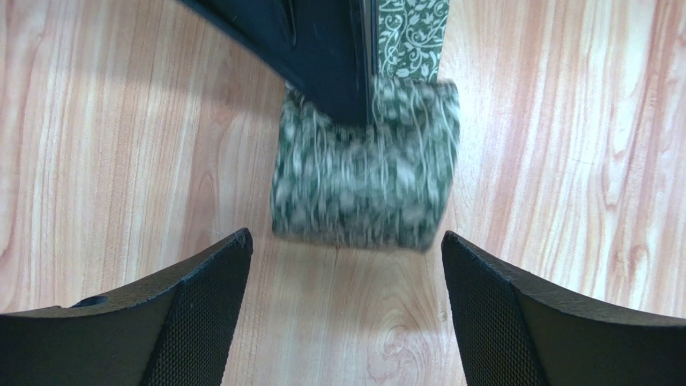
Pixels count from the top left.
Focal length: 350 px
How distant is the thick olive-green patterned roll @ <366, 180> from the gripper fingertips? 1.4 in
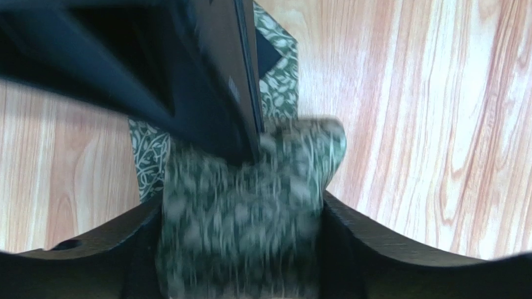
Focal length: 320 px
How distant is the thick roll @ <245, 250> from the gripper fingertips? 2.0 in
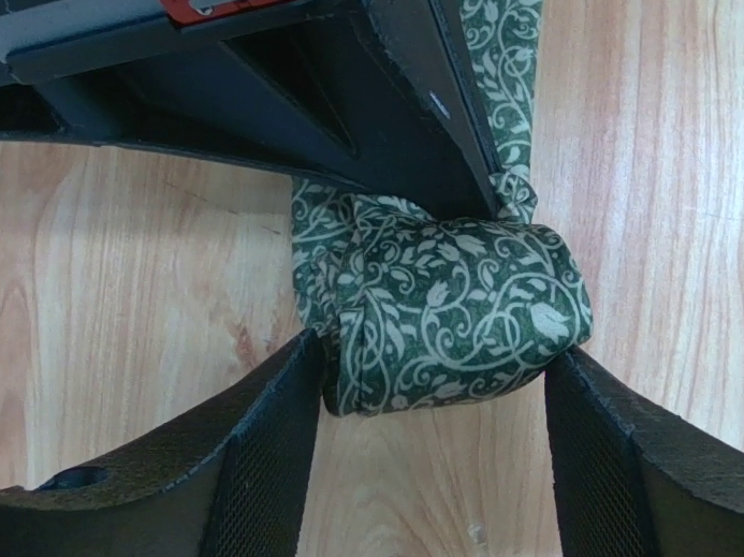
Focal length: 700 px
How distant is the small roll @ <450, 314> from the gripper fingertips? 0.8 in
